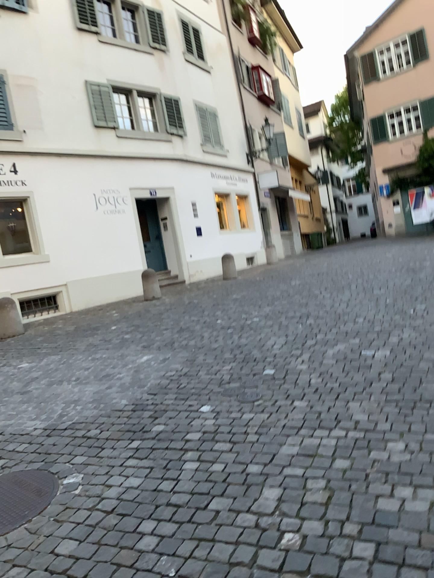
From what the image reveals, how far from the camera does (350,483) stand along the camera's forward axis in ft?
7.77

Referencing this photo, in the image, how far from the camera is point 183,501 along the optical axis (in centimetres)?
246

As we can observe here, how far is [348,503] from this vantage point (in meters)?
2.21

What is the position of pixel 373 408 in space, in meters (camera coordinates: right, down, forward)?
(1.01, 0.81, 3.11)

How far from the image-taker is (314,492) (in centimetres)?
234

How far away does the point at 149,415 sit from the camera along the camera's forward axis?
3.66 metres

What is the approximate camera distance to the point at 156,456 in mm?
2992

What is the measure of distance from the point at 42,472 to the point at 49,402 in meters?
1.31

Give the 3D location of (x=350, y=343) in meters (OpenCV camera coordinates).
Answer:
(1.18, 0.53, 4.25)

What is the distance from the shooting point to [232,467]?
2.69 m

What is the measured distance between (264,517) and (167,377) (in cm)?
235

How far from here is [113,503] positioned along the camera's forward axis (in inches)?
101

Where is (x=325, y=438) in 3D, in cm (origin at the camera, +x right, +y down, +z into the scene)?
(64, 91, 284)

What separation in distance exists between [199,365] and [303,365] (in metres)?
1.07

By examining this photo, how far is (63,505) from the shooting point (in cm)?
262

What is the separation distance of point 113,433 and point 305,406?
4.49 ft
